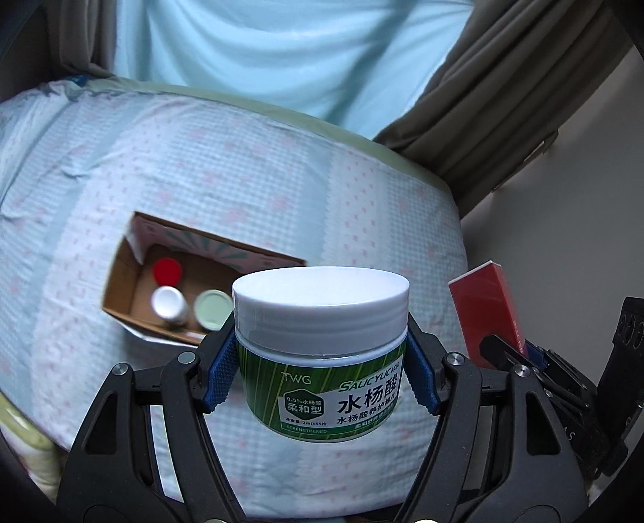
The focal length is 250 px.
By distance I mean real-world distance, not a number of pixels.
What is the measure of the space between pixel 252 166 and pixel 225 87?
0.566m

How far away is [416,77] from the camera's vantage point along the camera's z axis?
0.722 m

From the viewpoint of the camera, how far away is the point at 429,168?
87.2 cm

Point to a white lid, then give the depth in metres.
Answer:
(322,350), 0.068 metres

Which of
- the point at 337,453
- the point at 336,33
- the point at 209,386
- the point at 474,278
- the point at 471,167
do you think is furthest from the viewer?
the point at 471,167

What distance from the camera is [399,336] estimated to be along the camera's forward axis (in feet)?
0.267

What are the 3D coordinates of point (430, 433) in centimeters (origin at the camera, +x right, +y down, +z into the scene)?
(26.0, 45.4, 43.0)

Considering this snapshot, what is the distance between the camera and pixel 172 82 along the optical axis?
2.470 feet

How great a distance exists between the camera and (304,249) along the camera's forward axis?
528mm

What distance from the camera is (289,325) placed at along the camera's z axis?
0.226 feet

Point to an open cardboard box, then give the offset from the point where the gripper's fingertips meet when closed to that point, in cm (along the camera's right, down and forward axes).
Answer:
(121, 290), offset (-33.5, 3.8, 17.7)

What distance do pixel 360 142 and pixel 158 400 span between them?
0.817 metres

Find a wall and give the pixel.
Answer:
(564, 221)

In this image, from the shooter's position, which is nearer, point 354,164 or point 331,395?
point 331,395

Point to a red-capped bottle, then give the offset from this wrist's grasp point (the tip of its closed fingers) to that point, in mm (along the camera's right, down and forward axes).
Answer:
(168,270), offset (-264, 7, 235)

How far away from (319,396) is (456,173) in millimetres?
1034

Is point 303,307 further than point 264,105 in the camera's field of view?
No

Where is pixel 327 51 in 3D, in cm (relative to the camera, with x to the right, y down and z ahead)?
(1.6, -68.9, 67.6)

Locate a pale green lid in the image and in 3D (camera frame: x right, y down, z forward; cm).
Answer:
(212, 310), at (-18.3, 10.7, 37.6)

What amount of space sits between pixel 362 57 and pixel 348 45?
0.068m

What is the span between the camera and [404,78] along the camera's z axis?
0.734 metres

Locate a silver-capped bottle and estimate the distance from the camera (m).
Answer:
(169, 304), 0.295 m

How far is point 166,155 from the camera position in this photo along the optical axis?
0.487 m
